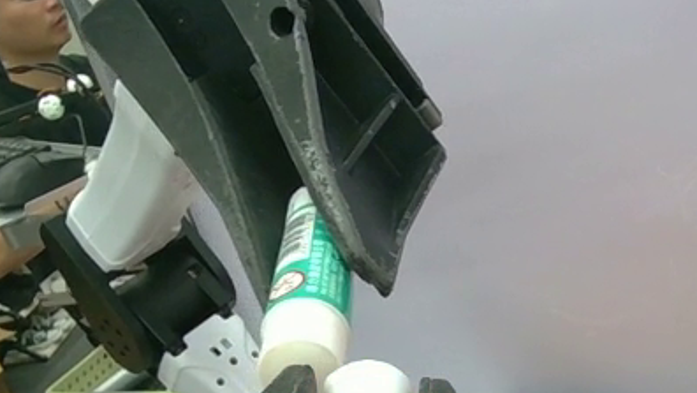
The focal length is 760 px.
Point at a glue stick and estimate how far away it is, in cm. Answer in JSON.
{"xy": [305, 325], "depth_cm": 15.3}
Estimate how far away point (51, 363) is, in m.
3.053
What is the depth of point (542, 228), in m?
0.737
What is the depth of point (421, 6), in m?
0.653
